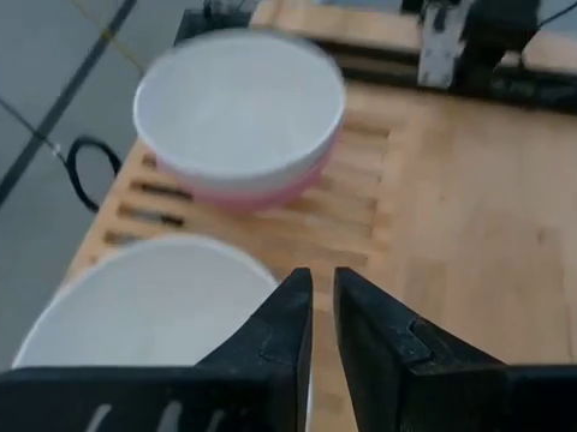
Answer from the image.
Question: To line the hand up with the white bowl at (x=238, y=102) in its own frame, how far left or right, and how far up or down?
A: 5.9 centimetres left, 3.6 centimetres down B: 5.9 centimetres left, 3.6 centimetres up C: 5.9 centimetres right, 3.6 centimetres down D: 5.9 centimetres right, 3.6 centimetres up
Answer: B

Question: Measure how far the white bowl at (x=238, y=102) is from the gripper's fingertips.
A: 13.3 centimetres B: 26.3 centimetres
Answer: B

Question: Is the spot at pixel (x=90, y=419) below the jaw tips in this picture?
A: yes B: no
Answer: A

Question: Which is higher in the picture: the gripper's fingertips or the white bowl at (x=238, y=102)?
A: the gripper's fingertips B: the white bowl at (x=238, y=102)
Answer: B

